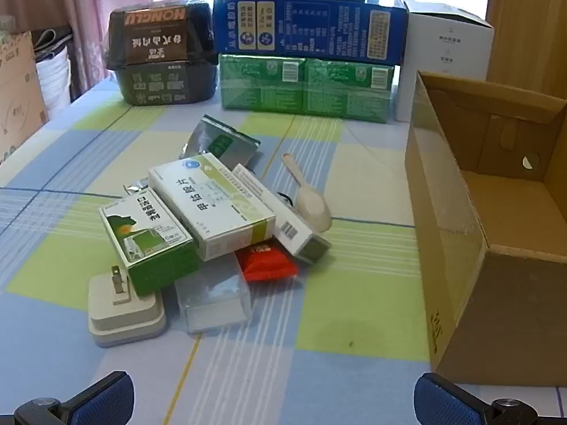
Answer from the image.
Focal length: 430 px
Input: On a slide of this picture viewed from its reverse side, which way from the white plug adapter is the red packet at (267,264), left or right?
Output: left
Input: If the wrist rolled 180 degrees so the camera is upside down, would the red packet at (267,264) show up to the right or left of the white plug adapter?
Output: left
